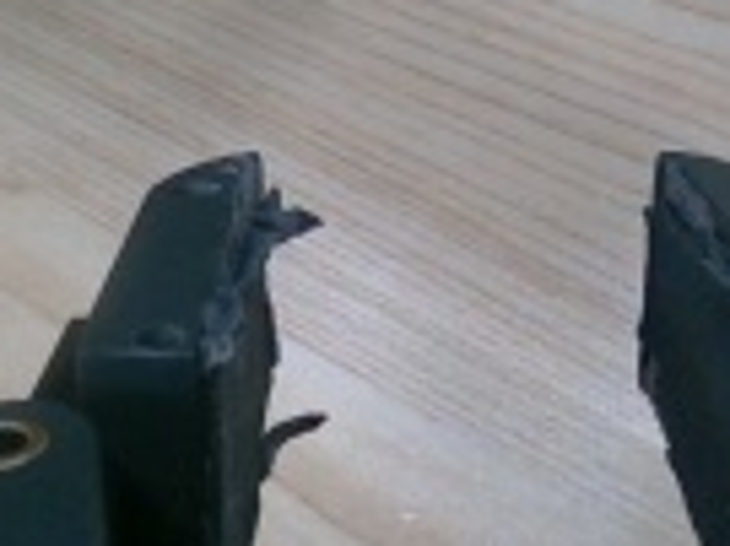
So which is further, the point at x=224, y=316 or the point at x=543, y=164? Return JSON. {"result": "point at x=543, y=164"}
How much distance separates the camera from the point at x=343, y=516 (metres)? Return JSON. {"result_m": 0.165}
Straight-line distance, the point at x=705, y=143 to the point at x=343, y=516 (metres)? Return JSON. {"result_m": 0.074}
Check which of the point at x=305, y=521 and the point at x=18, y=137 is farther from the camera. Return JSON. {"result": "point at x=18, y=137"}
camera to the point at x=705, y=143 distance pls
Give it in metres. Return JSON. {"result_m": 0.168}
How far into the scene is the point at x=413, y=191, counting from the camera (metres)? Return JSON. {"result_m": 0.178}
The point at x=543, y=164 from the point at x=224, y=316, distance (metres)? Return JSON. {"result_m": 0.104}
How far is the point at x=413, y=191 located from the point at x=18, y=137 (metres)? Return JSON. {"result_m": 0.073}
